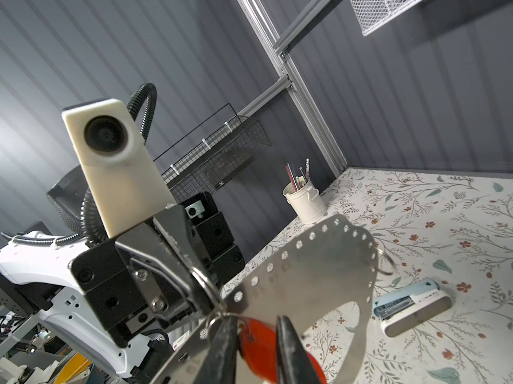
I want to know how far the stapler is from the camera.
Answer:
34.1 cm
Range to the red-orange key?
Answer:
9.4 cm
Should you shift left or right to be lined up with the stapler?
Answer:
Right
